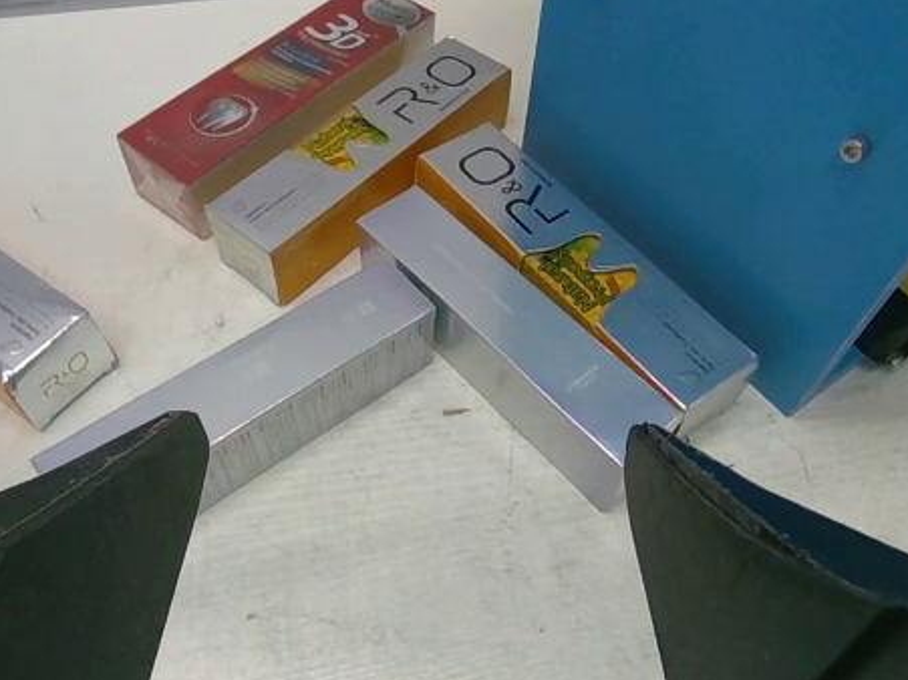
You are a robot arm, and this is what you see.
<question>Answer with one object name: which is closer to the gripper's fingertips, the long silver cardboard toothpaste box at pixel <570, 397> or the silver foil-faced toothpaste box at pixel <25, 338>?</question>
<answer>long silver cardboard toothpaste box</answer>
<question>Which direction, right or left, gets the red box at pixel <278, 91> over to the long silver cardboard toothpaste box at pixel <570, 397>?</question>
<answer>right</answer>
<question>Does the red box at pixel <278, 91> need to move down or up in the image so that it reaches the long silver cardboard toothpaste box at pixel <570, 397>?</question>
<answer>down</answer>
